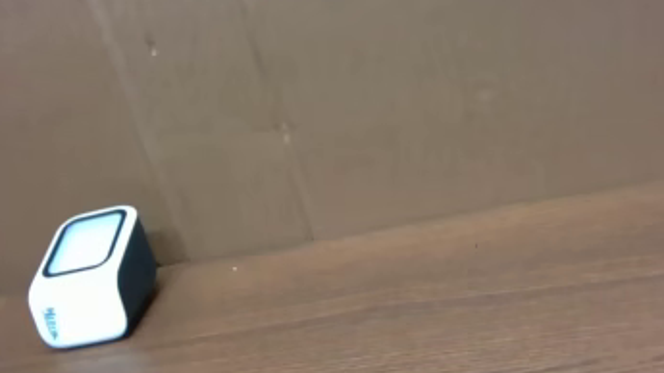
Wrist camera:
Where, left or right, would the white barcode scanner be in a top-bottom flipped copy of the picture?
Left

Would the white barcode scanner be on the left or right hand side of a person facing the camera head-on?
Right

